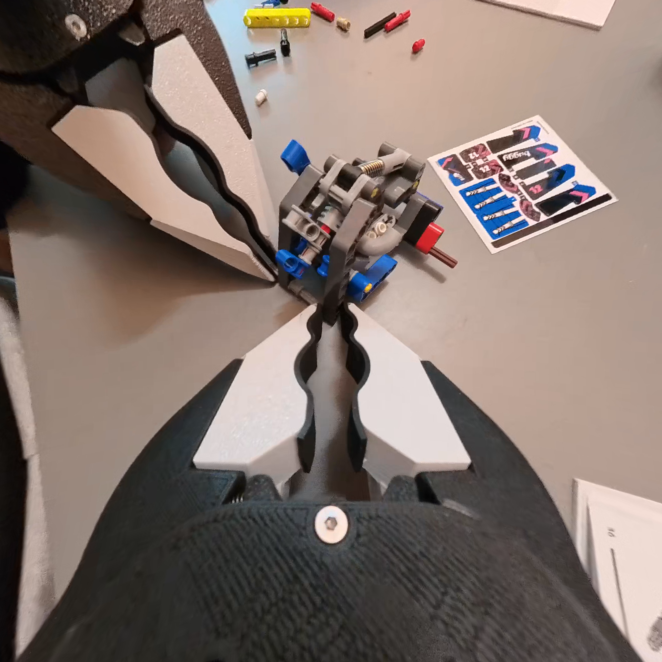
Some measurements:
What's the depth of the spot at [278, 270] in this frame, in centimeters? 15 cm
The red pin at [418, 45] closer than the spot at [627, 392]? no
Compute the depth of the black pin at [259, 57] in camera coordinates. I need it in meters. 0.21 m
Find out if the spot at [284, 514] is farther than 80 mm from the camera no
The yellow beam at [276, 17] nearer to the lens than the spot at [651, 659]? no
